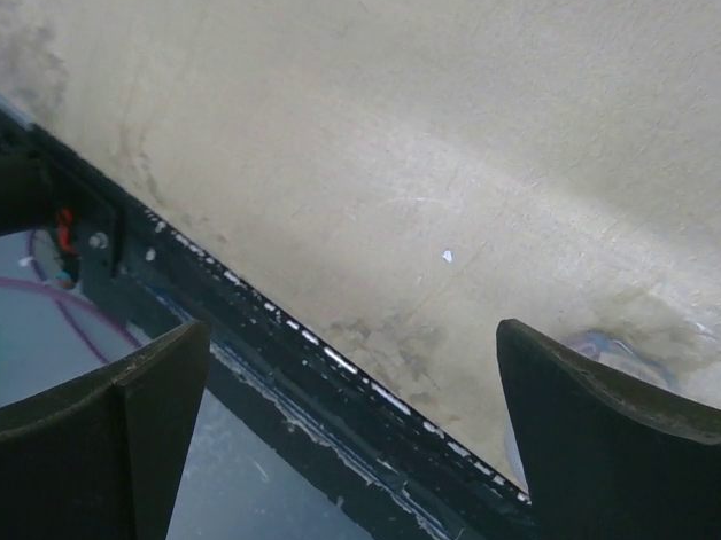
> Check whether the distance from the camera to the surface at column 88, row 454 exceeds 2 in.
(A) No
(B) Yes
(B)
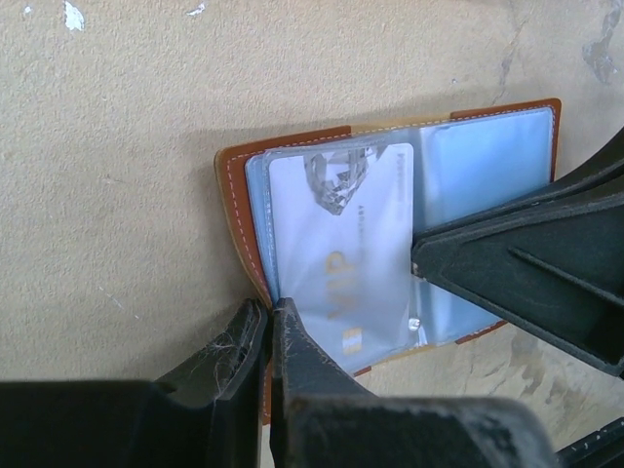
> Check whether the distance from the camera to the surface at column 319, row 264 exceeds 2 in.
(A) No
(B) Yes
(B)
